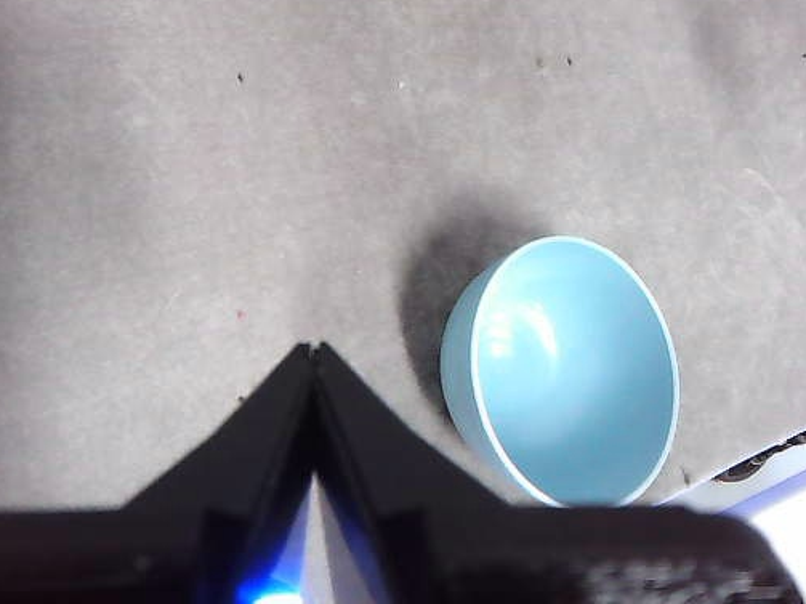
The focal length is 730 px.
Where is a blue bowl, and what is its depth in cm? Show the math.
Location: (564, 369)
Endpoints: (439, 370), (677, 370)
Span in pixels = 677 - 439 = 238 px
Actual span ≈ 11.5 cm
Distance = focal length * actual span / span in pixels = 730 * 11.5 / 238 = 35.3 cm
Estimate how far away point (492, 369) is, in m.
0.367
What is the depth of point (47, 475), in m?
0.271
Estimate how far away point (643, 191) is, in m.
0.441
